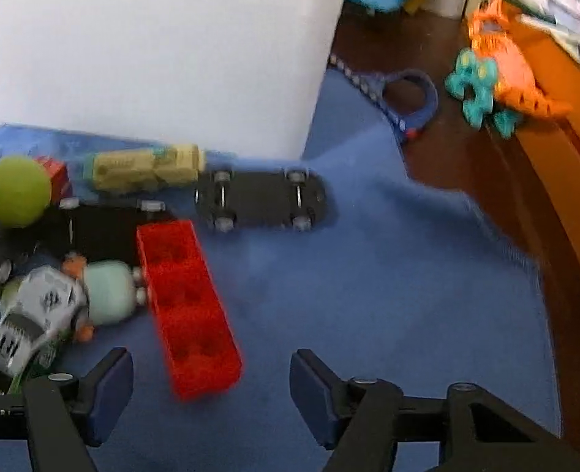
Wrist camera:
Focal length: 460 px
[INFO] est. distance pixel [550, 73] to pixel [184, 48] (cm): 28.1
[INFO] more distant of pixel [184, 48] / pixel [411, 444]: pixel [184, 48]
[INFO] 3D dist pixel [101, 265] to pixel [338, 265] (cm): 11.0
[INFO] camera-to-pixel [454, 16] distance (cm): 60.1
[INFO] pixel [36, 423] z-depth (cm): 6.7
